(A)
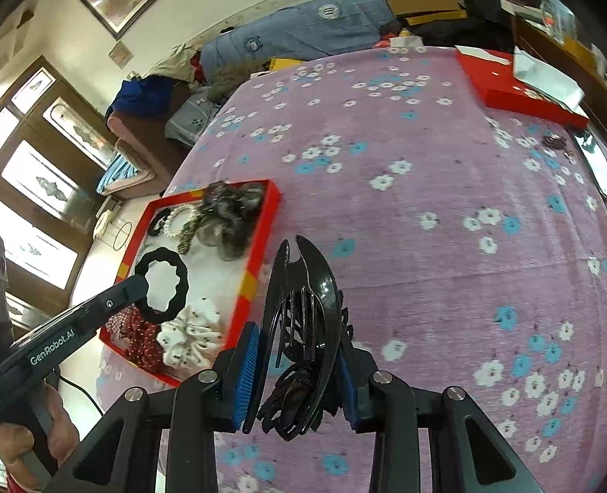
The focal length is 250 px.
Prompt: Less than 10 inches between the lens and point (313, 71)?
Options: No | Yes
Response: No

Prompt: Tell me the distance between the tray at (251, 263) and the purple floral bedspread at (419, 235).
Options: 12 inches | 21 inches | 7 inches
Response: 7 inches

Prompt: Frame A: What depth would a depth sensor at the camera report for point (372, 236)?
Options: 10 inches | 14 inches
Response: 10 inches

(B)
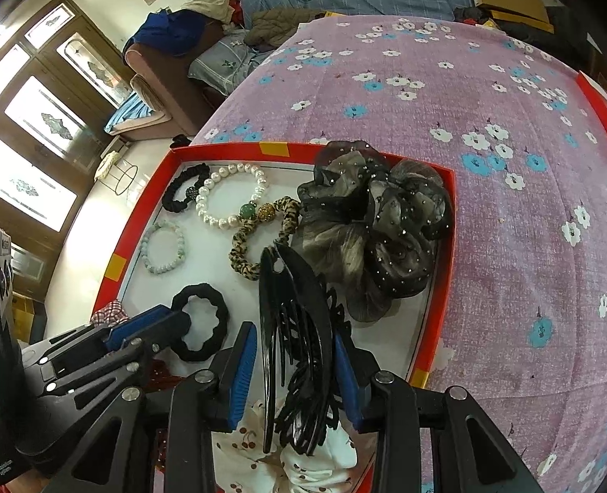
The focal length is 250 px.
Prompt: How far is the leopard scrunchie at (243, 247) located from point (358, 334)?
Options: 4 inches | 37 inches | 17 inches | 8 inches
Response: 4 inches

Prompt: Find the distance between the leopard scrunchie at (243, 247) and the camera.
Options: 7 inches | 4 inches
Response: 7 inches

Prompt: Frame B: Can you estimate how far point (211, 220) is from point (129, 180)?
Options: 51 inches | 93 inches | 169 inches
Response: 93 inches

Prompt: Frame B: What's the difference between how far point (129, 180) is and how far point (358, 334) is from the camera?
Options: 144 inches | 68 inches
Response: 68 inches

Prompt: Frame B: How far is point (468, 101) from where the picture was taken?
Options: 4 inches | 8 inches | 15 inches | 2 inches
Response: 8 inches

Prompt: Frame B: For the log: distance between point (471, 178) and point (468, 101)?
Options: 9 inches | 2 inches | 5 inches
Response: 5 inches

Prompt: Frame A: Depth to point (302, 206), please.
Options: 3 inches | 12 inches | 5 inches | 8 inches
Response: 12 inches

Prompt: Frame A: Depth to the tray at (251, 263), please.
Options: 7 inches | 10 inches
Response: 10 inches

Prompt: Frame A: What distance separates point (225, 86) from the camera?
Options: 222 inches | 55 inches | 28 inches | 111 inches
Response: 55 inches

